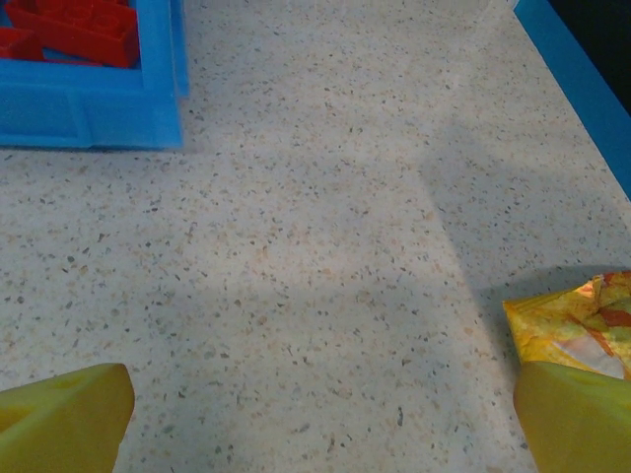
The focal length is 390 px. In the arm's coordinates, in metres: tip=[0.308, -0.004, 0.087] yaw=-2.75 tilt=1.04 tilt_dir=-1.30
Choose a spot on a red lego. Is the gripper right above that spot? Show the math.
Red lego: pixel (95, 30)
Going straight down, the gripper lands at: (285, 425)
Error right in the image ≈ -0.122 m
Error up in the image ≈ 0.200 m
Image right, in the arm's axes = (cos(yaw), sin(yaw)) = (cos(-2.75), sin(-2.75)) = (-0.924, -0.382)
Image up, in the arm's axes = (-sin(yaw), cos(yaw)) = (0.382, -0.924)
Move = error right * image right + error up * image up = -0.122 * (-0.924, -0.382) + 0.200 * (0.382, -0.924) = (0.189, -0.138) m
New position = tip + move = (0.308, -0.004) + (0.189, -0.138) = (0.497, -0.142) m
Distance to move = sqrt(0.189^2 + (-0.138)^2) = 0.234 m
Lined up (within 0.02 m)? 0.234 >= 0.02, so no
